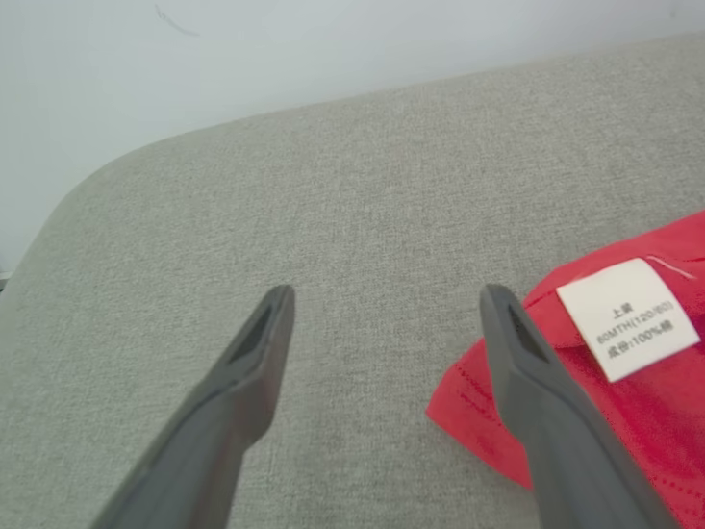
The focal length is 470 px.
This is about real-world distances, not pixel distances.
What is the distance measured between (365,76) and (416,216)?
0.955ft

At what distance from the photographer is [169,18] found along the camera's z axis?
0.422m

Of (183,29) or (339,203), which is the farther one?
(183,29)

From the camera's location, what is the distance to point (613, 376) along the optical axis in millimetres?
123

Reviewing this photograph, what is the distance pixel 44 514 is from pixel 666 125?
0.310 m

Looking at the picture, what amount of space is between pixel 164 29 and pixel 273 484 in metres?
0.420

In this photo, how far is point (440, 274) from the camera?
0.623ft

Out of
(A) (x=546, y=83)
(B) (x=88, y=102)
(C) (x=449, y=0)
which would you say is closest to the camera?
(A) (x=546, y=83)

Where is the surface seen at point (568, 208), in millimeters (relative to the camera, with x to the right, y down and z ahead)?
(91, -24, 191)

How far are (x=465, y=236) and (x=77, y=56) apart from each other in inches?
17.54

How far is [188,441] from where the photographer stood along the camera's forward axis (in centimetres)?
6.9

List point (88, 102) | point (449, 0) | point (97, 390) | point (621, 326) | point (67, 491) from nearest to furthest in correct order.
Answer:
1. point (621, 326)
2. point (67, 491)
3. point (97, 390)
4. point (449, 0)
5. point (88, 102)

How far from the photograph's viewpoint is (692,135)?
0.649ft

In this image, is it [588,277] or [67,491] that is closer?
[588,277]

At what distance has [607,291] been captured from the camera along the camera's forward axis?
0.431 ft

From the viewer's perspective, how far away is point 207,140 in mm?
336

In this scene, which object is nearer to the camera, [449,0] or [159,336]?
[159,336]

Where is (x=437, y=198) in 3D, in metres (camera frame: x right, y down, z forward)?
(0.039, -0.031, 0.218)

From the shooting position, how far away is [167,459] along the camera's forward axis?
6.6 cm

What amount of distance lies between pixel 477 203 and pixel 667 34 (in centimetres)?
35.2

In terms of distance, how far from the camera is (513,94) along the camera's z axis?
0.862ft

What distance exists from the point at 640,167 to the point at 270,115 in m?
0.249

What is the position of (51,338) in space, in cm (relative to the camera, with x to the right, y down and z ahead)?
(-15.5, 3.8, 24.9)
